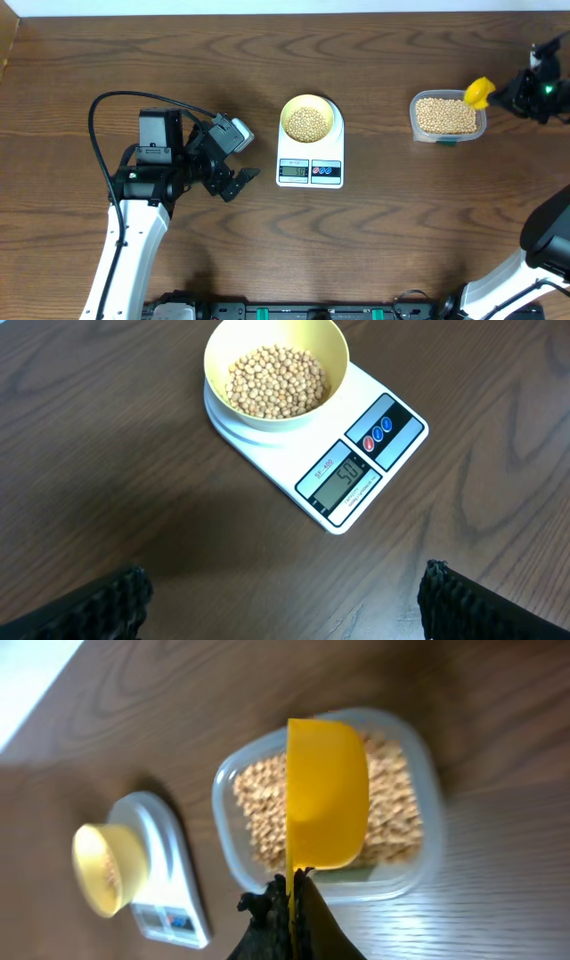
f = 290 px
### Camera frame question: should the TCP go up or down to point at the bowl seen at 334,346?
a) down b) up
b

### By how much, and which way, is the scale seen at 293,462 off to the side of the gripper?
right: 7 millimeters

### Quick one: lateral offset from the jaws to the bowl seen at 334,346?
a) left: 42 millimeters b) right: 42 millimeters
b

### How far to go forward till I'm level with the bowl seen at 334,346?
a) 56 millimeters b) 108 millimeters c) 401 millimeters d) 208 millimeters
d

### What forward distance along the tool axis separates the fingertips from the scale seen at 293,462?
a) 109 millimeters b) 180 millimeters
b

